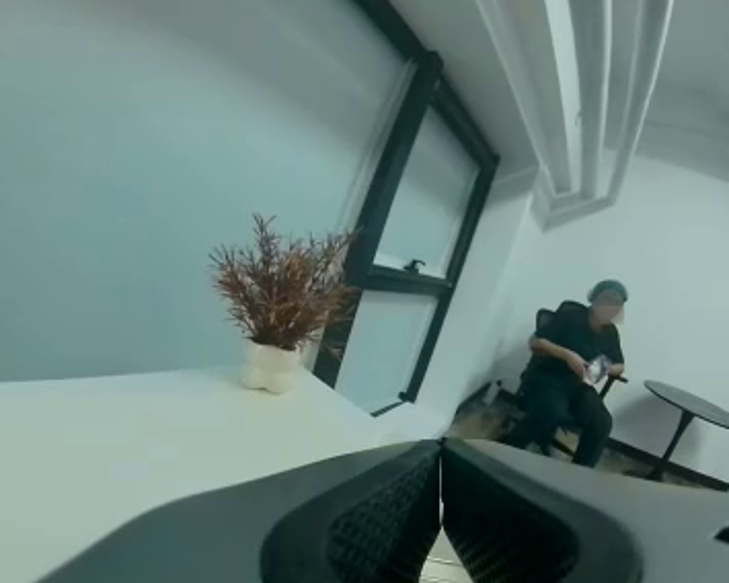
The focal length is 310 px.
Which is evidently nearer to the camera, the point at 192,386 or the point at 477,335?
the point at 192,386

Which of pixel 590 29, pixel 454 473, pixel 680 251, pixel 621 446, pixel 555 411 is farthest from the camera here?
pixel 621 446

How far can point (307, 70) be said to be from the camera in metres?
0.797

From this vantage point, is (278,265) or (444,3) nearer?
(278,265)

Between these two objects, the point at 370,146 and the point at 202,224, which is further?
the point at 370,146

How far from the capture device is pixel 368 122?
103.1 centimetres

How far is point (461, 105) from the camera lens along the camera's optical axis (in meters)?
1.241

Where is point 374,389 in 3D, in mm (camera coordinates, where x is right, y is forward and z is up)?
(45, 1680, -535)

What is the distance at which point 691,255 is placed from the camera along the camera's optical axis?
5.186ft

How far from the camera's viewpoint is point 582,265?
214.6cm

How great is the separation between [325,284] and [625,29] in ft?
8.076

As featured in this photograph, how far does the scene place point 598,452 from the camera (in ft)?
4.216

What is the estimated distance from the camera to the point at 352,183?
1091 mm

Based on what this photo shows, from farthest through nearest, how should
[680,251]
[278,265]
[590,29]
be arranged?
[680,251], [590,29], [278,265]

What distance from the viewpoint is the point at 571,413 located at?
1.490m

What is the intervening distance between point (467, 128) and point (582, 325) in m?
1.341

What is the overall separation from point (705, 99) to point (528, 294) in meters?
2.455

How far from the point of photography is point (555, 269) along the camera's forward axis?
90.04 inches

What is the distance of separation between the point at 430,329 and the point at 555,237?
145.3 cm

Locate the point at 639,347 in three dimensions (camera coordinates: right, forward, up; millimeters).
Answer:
(2132, 1821, -476)

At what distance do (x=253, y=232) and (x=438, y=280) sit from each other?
108.2cm

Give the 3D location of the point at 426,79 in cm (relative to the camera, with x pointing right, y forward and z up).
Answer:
(19.5, 100.4, 79.4)

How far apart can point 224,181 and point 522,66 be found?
120.8 centimetres
